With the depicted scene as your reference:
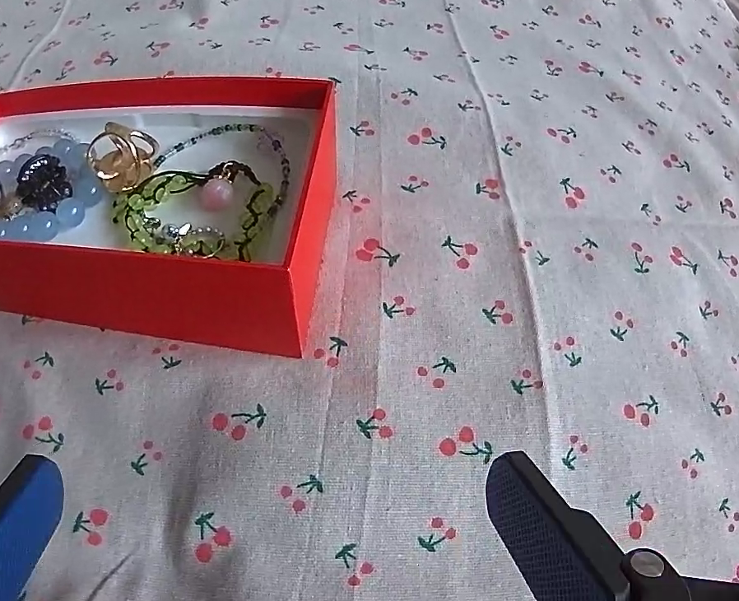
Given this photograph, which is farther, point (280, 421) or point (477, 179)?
point (477, 179)

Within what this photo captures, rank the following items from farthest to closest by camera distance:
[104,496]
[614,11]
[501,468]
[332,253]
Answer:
1. [614,11]
2. [332,253]
3. [104,496]
4. [501,468]

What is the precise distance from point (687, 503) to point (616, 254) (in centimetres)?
11.4

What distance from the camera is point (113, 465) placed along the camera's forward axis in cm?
15.7

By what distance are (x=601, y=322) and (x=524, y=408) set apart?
5.6 centimetres

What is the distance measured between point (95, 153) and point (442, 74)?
0.195 metres

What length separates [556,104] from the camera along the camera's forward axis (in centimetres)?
27.1

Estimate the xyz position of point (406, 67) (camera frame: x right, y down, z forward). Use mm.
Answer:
(25, -135, 273)

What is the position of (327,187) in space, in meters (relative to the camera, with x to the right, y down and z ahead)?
(-0.016, -0.044, 0.194)

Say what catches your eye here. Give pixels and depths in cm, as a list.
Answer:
- pink bead (219, 195): 17.3 cm

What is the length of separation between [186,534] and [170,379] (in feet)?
0.189

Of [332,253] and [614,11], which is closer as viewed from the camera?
[332,253]

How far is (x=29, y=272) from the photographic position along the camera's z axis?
0.152 meters

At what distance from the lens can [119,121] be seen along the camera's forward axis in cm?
19.5

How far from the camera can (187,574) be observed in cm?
14.1

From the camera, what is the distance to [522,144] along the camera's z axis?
0.812 feet

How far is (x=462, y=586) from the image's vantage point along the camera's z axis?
146 mm

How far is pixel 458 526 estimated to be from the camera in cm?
15.8
